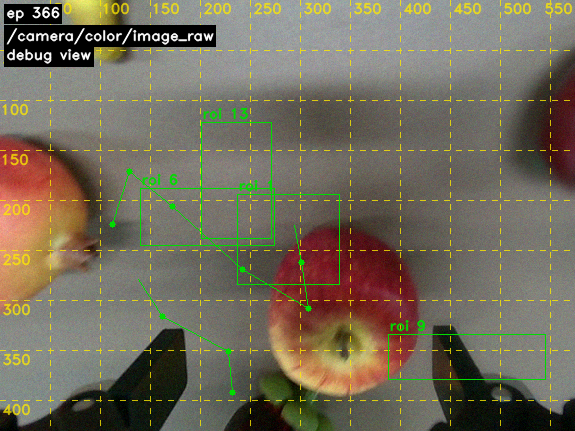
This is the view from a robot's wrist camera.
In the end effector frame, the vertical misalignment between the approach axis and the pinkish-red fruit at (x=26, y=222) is 4.3 cm up.
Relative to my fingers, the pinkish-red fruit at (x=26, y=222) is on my left.
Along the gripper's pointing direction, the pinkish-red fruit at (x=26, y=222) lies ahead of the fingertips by 1.1 cm.
